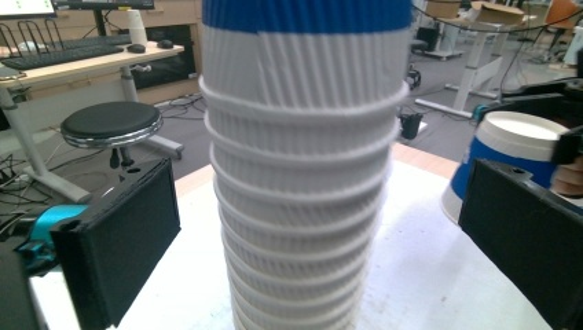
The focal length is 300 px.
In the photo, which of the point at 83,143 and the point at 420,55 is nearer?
the point at 83,143

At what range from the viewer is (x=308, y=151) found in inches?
3.64

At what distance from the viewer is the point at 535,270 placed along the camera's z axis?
6.5 centimetres

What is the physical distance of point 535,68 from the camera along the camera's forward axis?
375.1 centimetres

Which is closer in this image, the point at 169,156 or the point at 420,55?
the point at 169,156

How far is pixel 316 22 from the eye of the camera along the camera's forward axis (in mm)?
76

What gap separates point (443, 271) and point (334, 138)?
36.8cm

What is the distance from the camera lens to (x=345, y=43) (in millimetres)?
79

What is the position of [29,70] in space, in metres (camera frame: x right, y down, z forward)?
(-1.045, -0.375, 1.180)

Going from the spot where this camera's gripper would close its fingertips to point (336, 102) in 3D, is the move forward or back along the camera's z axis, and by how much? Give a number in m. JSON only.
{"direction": "back", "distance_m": 0.028}

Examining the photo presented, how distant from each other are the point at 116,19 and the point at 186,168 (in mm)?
1201

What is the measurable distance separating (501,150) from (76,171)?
83.95 inches

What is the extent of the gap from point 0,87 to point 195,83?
1956mm

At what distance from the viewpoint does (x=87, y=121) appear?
103.5cm

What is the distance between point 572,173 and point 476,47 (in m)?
2.625

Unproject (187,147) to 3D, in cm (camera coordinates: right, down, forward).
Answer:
(-70.2, -11.5, 201.0)

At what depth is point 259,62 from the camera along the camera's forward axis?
0.082 metres

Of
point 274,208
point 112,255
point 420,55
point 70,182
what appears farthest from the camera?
point 420,55

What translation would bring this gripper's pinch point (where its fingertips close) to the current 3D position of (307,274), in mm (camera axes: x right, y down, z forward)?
(-3, 37, 7)

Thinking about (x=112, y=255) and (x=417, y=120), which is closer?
(x=112, y=255)

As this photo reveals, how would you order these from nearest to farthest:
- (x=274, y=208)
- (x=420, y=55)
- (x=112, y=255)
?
(x=112, y=255) → (x=274, y=208) → (x=420, y=55)

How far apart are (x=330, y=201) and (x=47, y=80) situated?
1.466 metres

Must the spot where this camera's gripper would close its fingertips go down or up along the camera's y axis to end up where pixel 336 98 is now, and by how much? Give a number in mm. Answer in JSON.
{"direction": "up", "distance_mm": 26}

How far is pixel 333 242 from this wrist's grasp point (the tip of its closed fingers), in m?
0.023

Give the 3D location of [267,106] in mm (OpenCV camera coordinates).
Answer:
(-7, -17, 86)

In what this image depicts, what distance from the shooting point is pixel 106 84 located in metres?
1.817

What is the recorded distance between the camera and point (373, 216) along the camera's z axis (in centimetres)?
12.3
